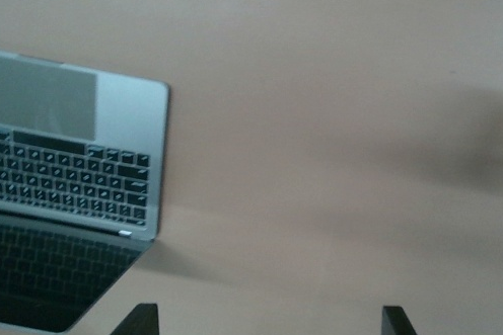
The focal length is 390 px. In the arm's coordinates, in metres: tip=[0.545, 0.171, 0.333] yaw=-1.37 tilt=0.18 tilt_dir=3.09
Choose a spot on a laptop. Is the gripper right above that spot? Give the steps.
Laptop: at (68, 136)
Going straight down, the gripper lands at: (299, 143)
Offset right in the image ~ -0.286 m
Offset up in the image ~ 0.015 m
Image right, in the arm's axes = (cos(yaw), sin(yaw)) = (cos(-1.37), sin(-1.37)) = (0.199, -0.980)
Image up, in the arm's axes = (-sin(yaw), cos(yaw)) = (0.980, 0.199)
Move = offset right * image right + offset up * image up = -0.286 * (0.199, -0.980) + 0.015 * (0.980, 0.199) = (-0.042, 0.283) m
New position = tip + move = (0.545, 0.171) + (-0.042, 0.283) = (0.503, 0.454) m
Distance to move = sqrt((-0.042)**2 + 0.283**2) = 0.286 m
Lined up (within 0.02 m)? 0.286 >= 0.02, so no
